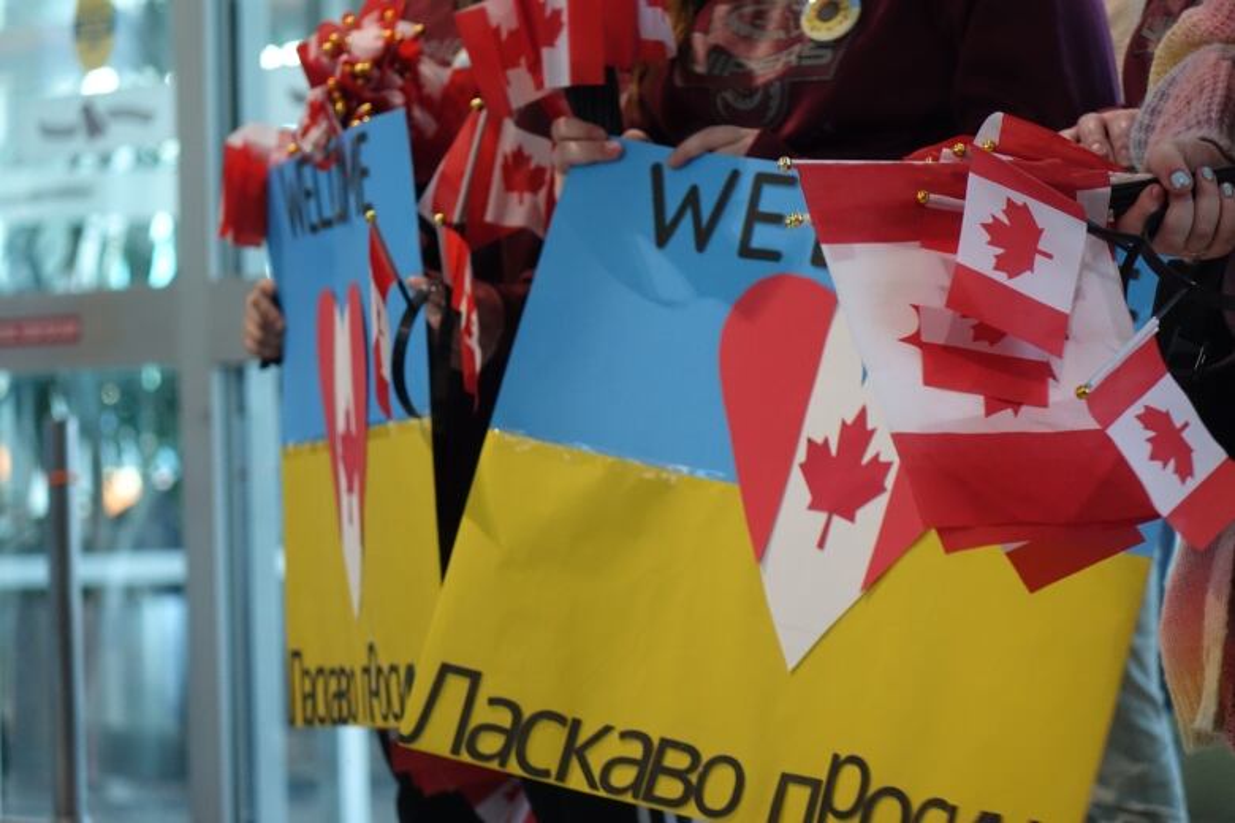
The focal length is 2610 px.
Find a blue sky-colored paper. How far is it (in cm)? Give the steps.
Location: (643, 310)
Edges: (573, 443), (722, 159)
Apparent size = sqrt((722 - 573)^2 + (443 - 159)^2) = 321 px
Real size ≈ 32.3 cm
Depth = focal length * real size / apparent size = 2610 * 32.3 / 321 = 262.6 cm
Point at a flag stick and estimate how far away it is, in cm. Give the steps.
Location: (1128, 347)
Edges: (1077, 398), (1185, 290)
Apparent size = sqrt((1185 - 1077)^2 + (398 - 290)^2) = 153 px
Real size ≈ 12.0 cm
Depth = focal length * real size / apparent size = 2610 * 12.0 / 153 = 204.7 cm
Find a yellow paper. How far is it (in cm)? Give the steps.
Location: (719, 673)
Edges: (440, 603), (1105, 717)
Apparent size = sqrt((1105 - 440)^2 + (717 - 603)^2) = 675 px
Real size ≈ 64.8 cm
Depth = focal length * real size / apparent size = 2610 * 64.8 / 675 = 250.6 cm
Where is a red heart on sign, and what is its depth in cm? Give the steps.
Location: (345, 420)
Edges: (349, 287), (355, 613)
Apparent size = sqrt((355 - 349)^2 + (613 - 287)^2) = 326 px
Real size ≈ 38.0 cm
Depth = focal length * real size / apparent size = 2610 * 38.0 / 326 = 304.2 cm
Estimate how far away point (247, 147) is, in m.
3.317
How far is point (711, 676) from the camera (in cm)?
252.5
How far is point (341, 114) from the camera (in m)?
3.085
